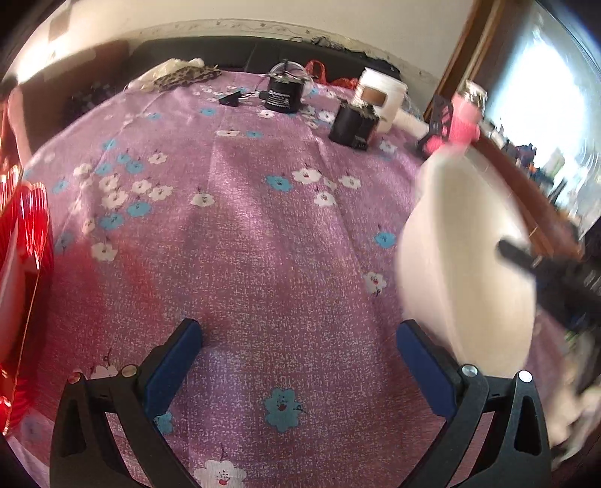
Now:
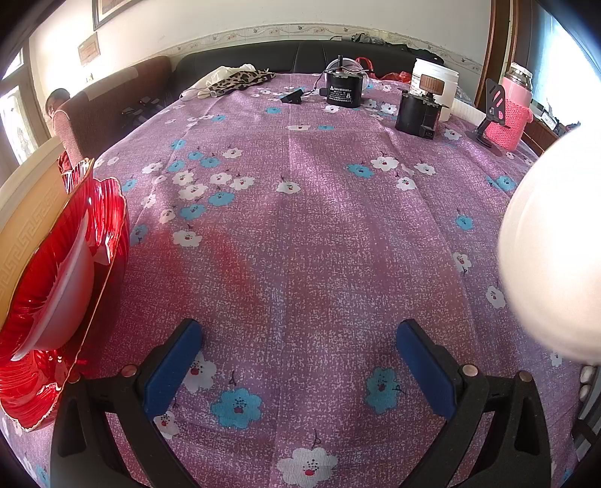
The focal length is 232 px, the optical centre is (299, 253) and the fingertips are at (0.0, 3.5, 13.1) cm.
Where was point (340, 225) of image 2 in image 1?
[247, 243]
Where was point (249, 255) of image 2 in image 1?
[157, 273]
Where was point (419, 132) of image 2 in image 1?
[352, 143]
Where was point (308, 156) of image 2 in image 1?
[228, 167]
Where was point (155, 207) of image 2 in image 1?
[79, 214]
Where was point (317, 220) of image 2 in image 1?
[225, 237]
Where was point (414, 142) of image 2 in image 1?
[343, 153]
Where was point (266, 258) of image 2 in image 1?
[172, 276]
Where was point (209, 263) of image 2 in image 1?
[122, 279]
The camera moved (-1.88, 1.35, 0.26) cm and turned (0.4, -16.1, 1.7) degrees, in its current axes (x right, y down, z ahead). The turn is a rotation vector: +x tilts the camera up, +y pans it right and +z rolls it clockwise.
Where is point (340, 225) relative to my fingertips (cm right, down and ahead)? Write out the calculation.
Same point in image 1: (247, 243)
Lens distortion: small
With the camera's turn undone = (247, 243) rotated by (-0.4, 16.1, -1.7) degrees = (313, 245)
Parallax in x = 313 - 340 = -27 px
Pixels from centre = 313 - 299 = 14 px
Depth = (focal length * move right - pixels from centre * move ahead) / parallax = (232 * (-1.88) - 14 * 0.26) / (-27) = (-436.16 - 3.64) / (-27) = -439.8 / (-27) = 16.3 cm
Right of the camera = (x - centre x) * depth / focal length = (340 - 299) * 16.3 / 232 = 2.9 cm
Down from the camera = (y - centre y) * depth / focal length = (225 - 253) * 16.3 / 232 = -2.0 cm
Offset = (right, down, depth) - fingertips = (2.9, -2.0, 16.3) - (0.0, 3.5, 13.1) = (2.9, -5.5, 3.2) cm
Between the fingers? no
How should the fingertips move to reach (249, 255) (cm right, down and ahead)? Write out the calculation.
Same point in image 1: (157, 273)
Lens distortion: too large to triangulate
Depth: about 13.9 cm
Right of the camera = (x - centre x) * depth / focal length = (249 - 299) * 13.9 / 232 = -3.0 cm
Down from the camera = (y - centre y) * depth / focal length = (255 - 253) * 13.9 / 232 = 0.1 cm
Offset = (right, down, depth) - fingertips = (-3.0, 0.1, 13.9) - (0.0, 3.5, 13.1) = (-3.0, -3.4, 0.8) cm
Between the fingers? no
